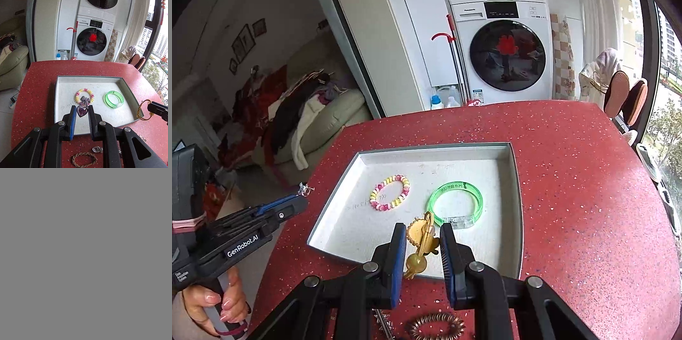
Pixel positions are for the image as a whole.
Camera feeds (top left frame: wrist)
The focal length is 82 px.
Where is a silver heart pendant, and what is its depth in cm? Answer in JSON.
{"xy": [96, 149], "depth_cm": 16.5}
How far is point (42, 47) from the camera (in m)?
0.85
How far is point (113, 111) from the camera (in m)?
0.26
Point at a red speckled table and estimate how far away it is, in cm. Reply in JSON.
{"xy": [35, 89], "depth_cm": 28.3}
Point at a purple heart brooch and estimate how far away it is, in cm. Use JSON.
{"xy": [81, 111], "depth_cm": 12.8}
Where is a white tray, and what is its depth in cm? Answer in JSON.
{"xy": [89, 77], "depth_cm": 32.6}
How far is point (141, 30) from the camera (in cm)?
75.8
